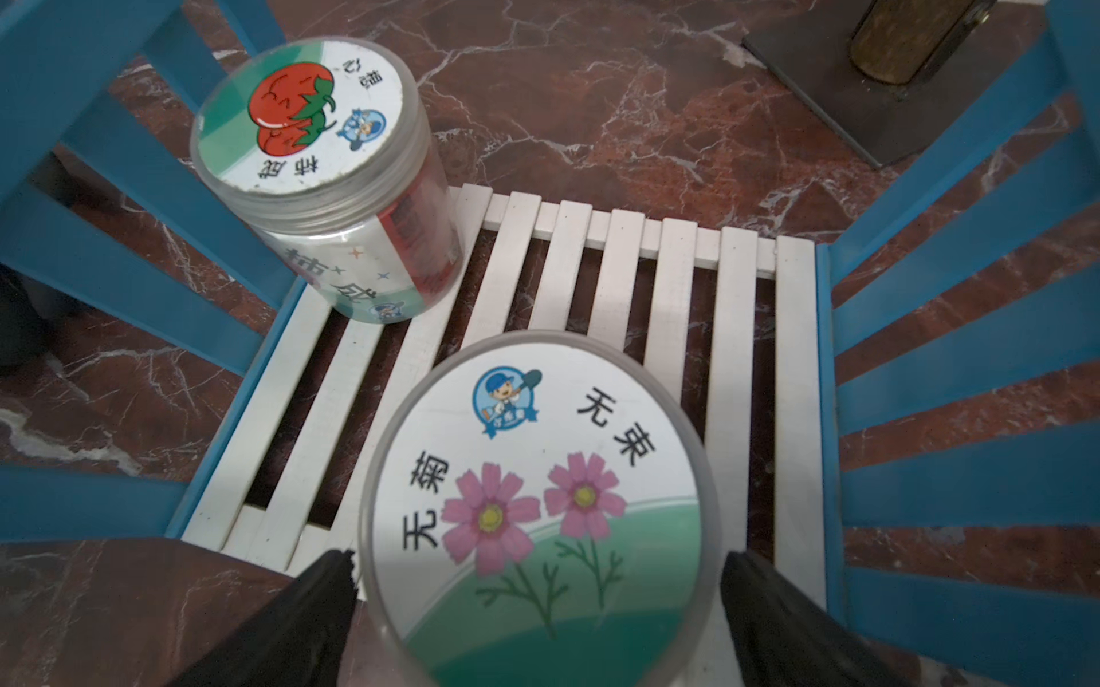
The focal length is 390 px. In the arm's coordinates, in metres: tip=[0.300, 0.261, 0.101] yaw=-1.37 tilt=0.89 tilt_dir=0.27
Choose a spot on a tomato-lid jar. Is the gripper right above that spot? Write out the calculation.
Tomato-lid jar: pixel (315, 156)
Spot straight below the gripper: (540, 567)
Error right in the picture ≈ -0.077 m
Error up in the picture ≈ 0.117 m
Picture right, in the arm's axes = (cos(yaw), sin(yaw)) = (cos(-1.37), sin(-1.37)) = (0.199, -0.980)
Picture up, in the arm's axes = (-sin(yaw), cos(yaw)) = (0.980, 0.199)
Move = error right * picture right + error up * picture up = -0.077 * (0.199, -0.980) + 0.117 * (0.980, 0.199) = (0.099, 0.099) m
Target = tip + move = (0.300, 0.261) + (0.099, 0.099) = (0.399, 0.360) m
Distance to move = sqrt(0.099^2 + 0.099^2) = 0.140 m
Lined up (within 0.02 m)? 0.140 >= 0.02, so no
